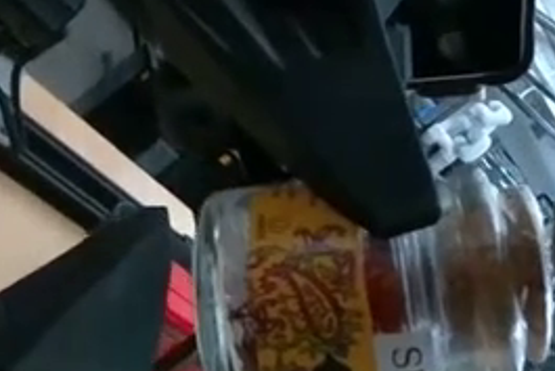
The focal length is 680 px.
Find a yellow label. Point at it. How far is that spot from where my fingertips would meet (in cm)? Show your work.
Where the fingertips would meet: at (356, 227), depth: about 10.9 cm
Yellow label: at (311, 361), depth: about 10.8 cm
Forward = object depth - fingertip depth = 10.8 - 10.9 = -0.1 cm
Right of the fingertips: about -0.7 cm
Down from the fingertips: about 2.1 cm
Distance = sqrt(forward^2 + right^2 + down^2) = sqrt((-0.1)^2 + (-0.7)^2 + 2.1^2) = 2.2 cm
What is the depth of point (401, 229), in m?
0.106
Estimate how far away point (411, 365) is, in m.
0.106
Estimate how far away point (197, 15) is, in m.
0.138
